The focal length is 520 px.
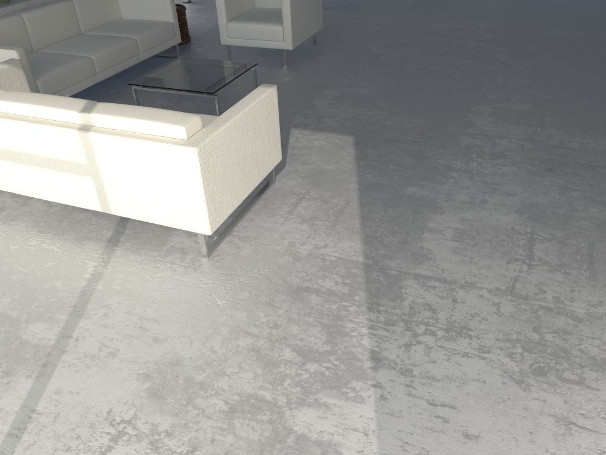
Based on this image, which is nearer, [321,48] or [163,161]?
[163,161]

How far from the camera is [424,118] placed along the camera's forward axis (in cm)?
376

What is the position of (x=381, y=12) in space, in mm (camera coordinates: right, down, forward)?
(973, -2662, 6512)

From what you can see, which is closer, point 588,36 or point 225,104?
point 225,104

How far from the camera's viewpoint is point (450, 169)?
3.13m

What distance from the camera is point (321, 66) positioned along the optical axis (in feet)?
15.9

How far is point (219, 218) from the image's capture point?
7.99 ft

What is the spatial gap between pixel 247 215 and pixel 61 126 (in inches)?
38.8

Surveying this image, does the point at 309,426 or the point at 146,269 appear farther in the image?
the point at 146,269

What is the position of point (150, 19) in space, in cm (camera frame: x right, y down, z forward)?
(-147, -201, 507)

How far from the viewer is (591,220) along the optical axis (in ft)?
8.64

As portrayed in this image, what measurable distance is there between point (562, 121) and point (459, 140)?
0.80 meters

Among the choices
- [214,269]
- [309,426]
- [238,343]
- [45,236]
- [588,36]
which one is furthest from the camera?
[588,36]

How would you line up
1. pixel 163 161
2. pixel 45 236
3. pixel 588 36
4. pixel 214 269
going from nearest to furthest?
1. pixel 163 161
2. pixel 214 269
3. pixel 45 236
4. pixel 588 36

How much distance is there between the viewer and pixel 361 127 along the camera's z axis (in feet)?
12.1

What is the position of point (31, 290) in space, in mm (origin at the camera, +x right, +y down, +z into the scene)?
(-1223, 284, 2365)

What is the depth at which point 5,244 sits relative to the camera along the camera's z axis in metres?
2.68

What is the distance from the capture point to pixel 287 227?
270 cm

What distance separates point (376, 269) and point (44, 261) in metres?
1.59

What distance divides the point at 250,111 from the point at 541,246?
4.99ft

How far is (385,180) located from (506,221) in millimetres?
717

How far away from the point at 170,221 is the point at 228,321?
1.95 ft

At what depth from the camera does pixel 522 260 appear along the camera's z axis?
2.40m
